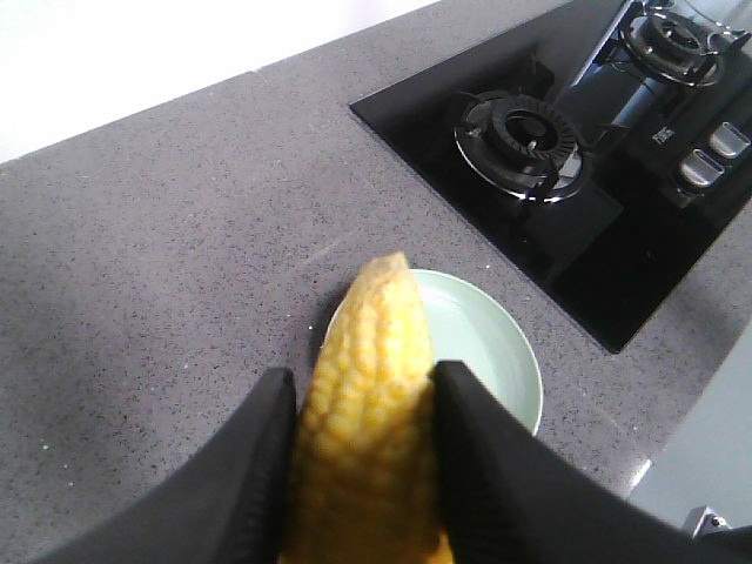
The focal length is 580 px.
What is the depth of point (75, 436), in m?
0.430
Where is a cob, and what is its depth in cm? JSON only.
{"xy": [364, 505], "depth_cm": 9.0}
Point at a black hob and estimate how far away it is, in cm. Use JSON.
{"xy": [609, 234], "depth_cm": 68.1}
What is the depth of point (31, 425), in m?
0.426
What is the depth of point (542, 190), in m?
0.680
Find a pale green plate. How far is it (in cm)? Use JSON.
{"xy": [471, 328], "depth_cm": 56.0}
